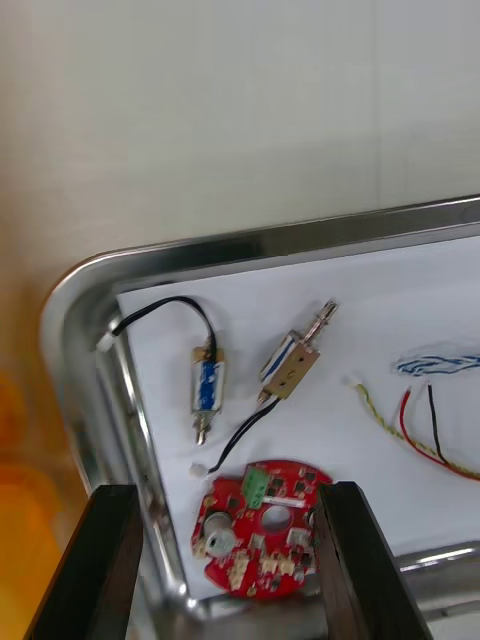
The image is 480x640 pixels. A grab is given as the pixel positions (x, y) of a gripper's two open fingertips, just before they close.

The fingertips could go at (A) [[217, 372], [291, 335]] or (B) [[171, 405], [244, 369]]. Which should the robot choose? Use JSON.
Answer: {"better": "B", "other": "finger_hits_object"}

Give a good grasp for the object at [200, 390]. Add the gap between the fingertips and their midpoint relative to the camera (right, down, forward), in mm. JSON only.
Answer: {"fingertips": [[169, 383], [242, 383]], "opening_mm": 37, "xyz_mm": [-12, 37, 200]}

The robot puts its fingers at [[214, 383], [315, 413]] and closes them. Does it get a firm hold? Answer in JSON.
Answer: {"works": false, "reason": "slips"}

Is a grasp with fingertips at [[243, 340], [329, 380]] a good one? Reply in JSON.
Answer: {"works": true}

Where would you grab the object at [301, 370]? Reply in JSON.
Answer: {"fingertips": [[255, 344], [314, 380]]}

